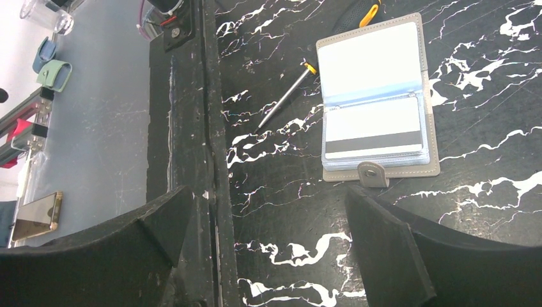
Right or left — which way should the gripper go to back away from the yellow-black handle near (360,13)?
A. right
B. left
B. left
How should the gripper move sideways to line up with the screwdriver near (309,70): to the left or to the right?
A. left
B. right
B. right
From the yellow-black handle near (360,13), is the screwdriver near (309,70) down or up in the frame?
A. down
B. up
A. down
